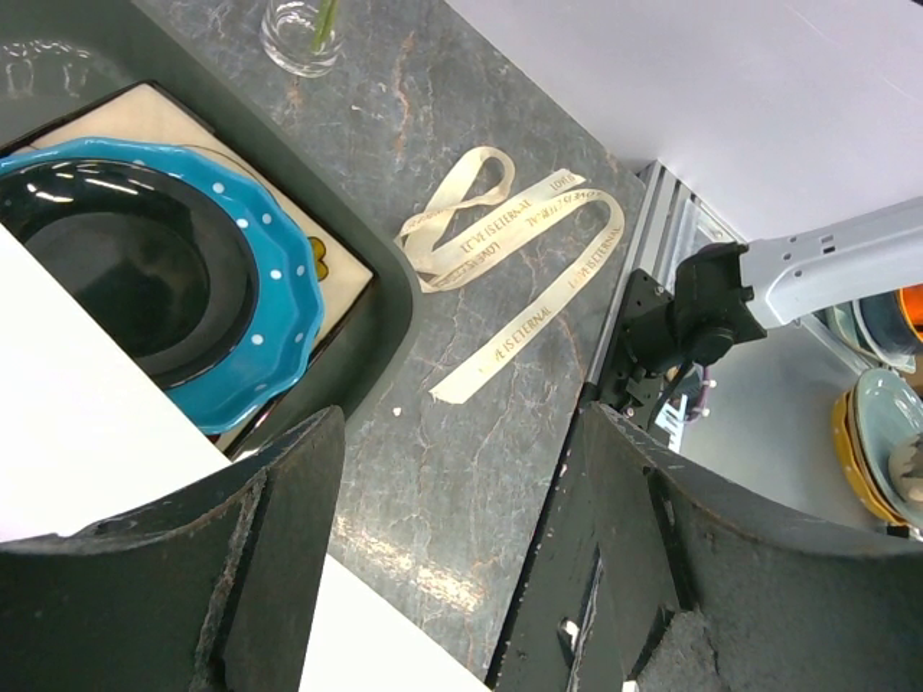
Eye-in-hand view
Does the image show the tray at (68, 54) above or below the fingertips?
Above

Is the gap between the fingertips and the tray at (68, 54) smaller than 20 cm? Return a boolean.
False

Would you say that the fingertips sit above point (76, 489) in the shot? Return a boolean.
True

